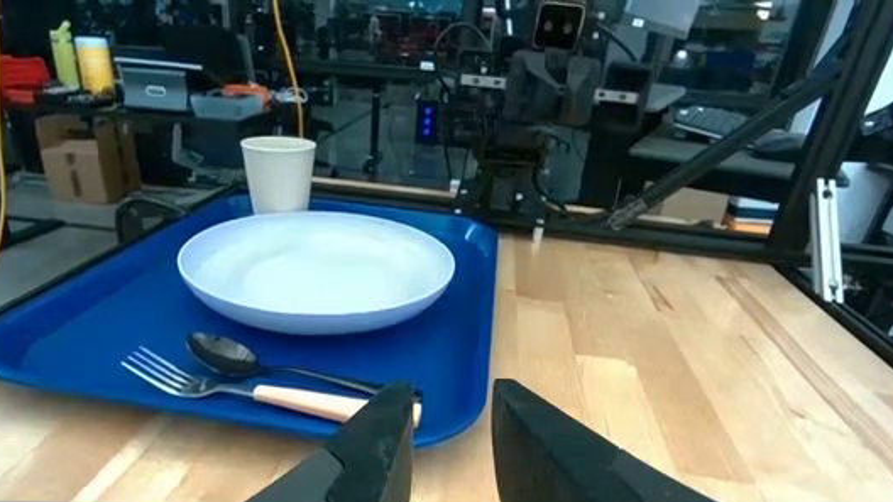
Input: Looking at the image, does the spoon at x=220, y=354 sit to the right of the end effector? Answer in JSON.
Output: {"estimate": false}
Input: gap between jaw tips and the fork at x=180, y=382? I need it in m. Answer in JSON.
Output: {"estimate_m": 0.314}
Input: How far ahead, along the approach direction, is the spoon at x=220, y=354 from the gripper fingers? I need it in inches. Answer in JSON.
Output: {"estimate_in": 9.8}
